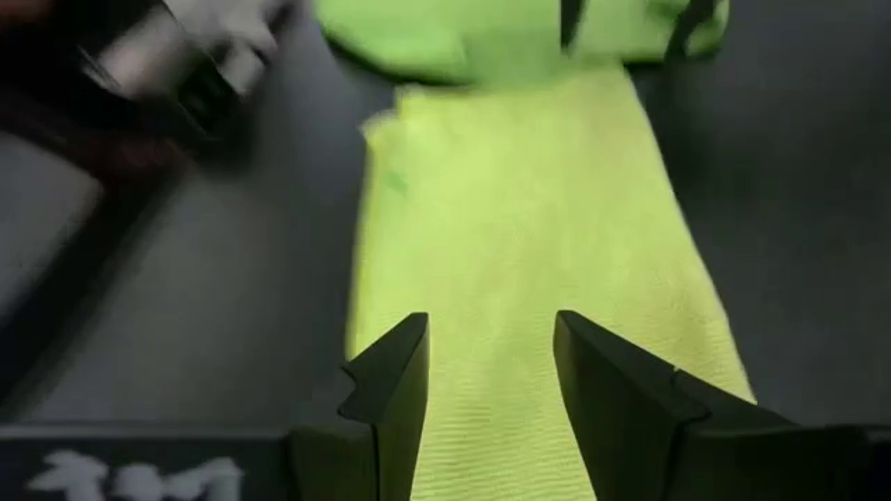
<question>The pale towel near [529, 279] right of the gripper?</question>
<answer>yes</answer>
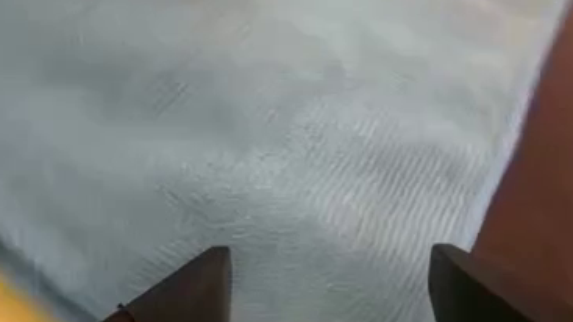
<question>The turquoise towel near [245, 99] right of the gripper?</question>
<answer>no</answer>
